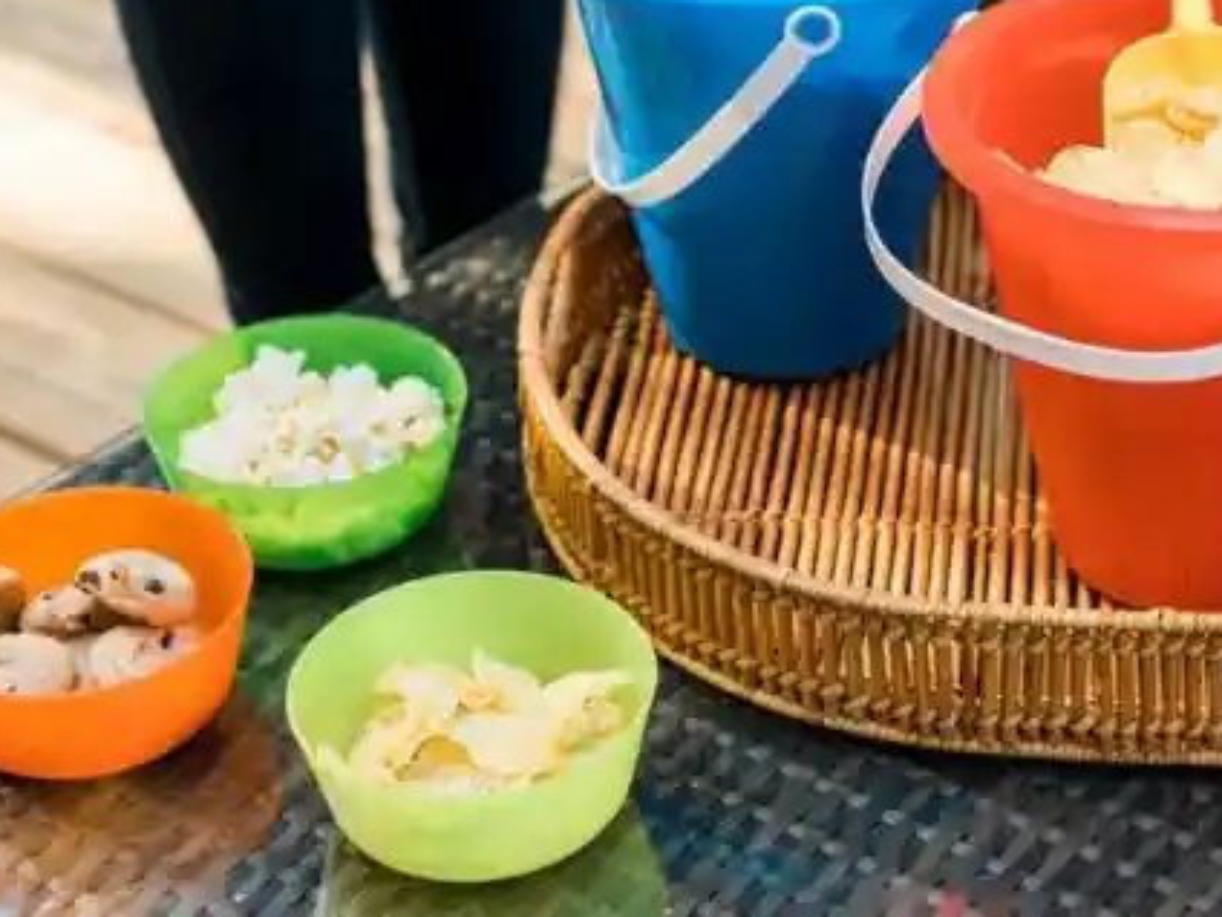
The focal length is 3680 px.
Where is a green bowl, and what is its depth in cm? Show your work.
Pixel: (453, 638)
Edges: (309, 762), (655, 673)
Span in pixels = √((655 − 309)² + (762 − 673)²) = 357 px
Real span ≈ 11.8 cm
Depth = focal length × real span / span in pixels = 3680 × 11.8 / 357 = 121.6 cm
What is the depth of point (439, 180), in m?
1.779
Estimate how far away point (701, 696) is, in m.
1.265
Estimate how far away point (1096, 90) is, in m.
1.303
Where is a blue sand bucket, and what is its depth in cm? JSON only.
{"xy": [770, 85], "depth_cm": 127.9}
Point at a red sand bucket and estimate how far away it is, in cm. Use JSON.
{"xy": [1180, 298], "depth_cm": 117.2}
